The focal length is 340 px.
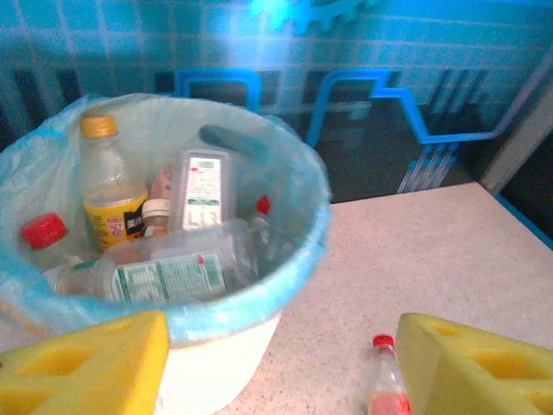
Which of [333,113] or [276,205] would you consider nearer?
[276,205]

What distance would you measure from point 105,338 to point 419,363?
0.237 ft

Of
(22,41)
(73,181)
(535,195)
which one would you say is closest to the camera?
(73,181)

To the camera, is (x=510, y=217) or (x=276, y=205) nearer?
(x=276, y=205)

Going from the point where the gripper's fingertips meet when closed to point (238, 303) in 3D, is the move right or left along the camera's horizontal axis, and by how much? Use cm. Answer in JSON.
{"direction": "left", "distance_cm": 2.4}

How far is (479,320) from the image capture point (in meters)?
0.573

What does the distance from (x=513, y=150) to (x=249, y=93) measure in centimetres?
67.5

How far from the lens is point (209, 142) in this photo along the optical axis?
1.306ft

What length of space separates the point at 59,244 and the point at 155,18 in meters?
0.271

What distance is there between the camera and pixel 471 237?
72.0 cm

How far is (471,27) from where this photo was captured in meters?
0.535

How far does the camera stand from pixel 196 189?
296 mm

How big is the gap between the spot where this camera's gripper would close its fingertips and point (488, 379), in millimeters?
50

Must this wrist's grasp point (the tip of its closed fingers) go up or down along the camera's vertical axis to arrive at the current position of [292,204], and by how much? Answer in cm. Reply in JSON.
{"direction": "up", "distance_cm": 3.7}

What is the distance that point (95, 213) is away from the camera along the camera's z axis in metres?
0.328

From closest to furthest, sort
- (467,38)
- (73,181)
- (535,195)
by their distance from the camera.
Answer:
(73,181), (467,38), (535,195)

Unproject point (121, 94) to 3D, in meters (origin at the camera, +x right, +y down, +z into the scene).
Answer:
(-0.199, -0.144, 0.428)

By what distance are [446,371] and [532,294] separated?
0.735 metres

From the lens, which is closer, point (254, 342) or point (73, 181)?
point (254, 342)

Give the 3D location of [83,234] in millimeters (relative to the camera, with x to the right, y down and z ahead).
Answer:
(-192, 28, 332)

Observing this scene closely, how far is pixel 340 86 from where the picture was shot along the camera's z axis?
1.747 feet

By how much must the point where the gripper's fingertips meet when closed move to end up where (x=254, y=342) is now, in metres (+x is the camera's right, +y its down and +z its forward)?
(-0.020, 0.080, 0.189)

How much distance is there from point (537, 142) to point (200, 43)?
0.769m

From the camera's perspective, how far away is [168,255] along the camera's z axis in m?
0.226

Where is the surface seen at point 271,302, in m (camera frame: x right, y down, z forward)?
(-0.003, 0.062, 0.218)

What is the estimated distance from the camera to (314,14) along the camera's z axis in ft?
1.447

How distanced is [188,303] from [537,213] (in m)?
0.897
